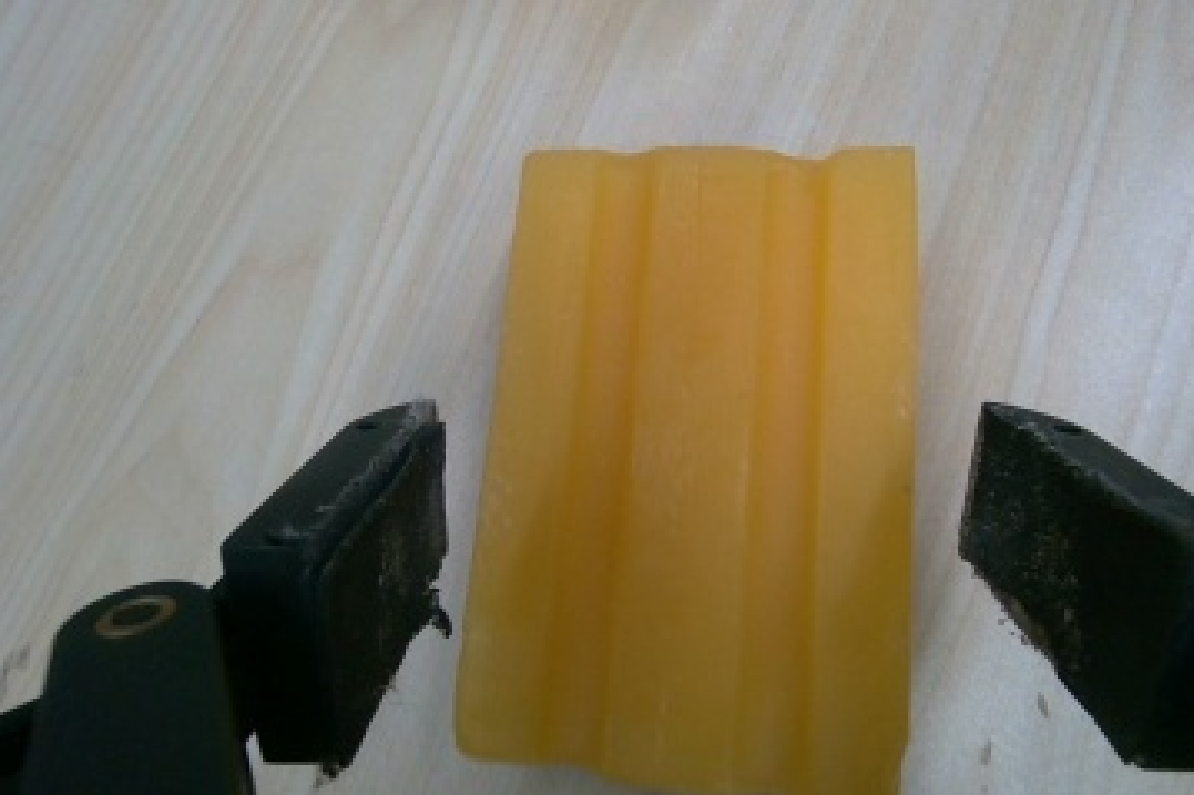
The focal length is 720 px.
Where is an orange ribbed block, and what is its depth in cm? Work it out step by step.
Pixel: (686, 610)
Edge pixels: (491, 461), (910, 475)
Size in pixels = sqrt((910 - 491)**2 + (475 - 461)**2) = 419 px
Physical size ~ 6.8 cm
Distance from the camera = focal length * physical size / size in pixels = 720 * 6.8 / 419 = 11.7 cm
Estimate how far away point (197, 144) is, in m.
0.185
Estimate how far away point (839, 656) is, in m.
0.108
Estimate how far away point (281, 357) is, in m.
0.169
